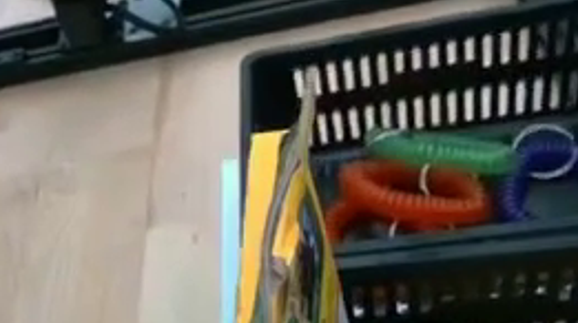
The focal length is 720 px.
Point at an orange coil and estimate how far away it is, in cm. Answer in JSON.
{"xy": [377, 182], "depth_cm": 29.9}
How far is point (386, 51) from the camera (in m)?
0.296
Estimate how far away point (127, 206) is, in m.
0.553
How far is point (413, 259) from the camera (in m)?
0.221
